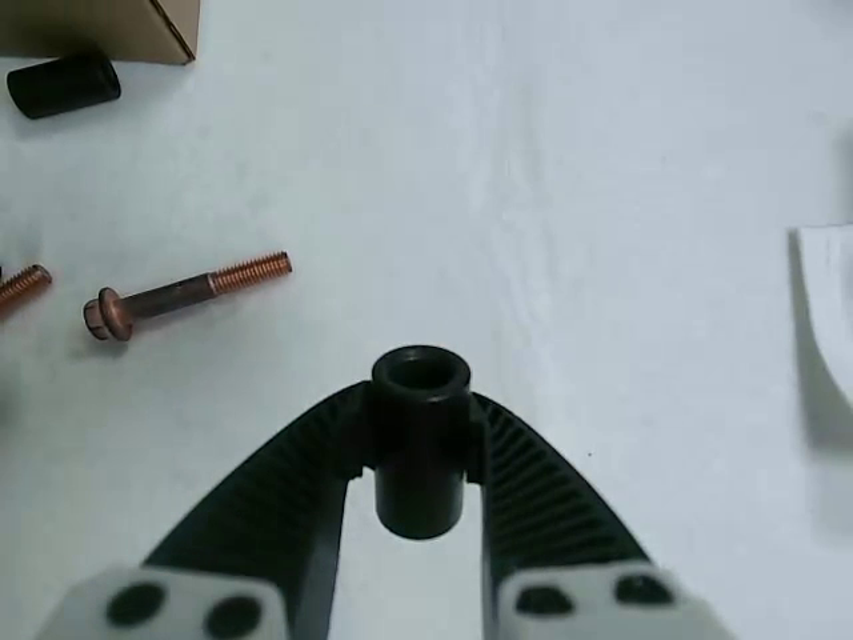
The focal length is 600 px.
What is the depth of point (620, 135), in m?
0.24
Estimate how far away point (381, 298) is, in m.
0.23
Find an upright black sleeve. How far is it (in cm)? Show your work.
Position in the image: (423, 455)
Edge pixels: (421, 345), (426, 538)
Size in pixels = √((426 − 421)² + (538 − 345)²) = 193 px
Actual size ≈ 4.3 cm
Depth = focal length × actual size ÷ size in pixels = 600 × 4.3 ÷ 193 = 13.4 cm
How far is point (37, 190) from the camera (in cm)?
23.2
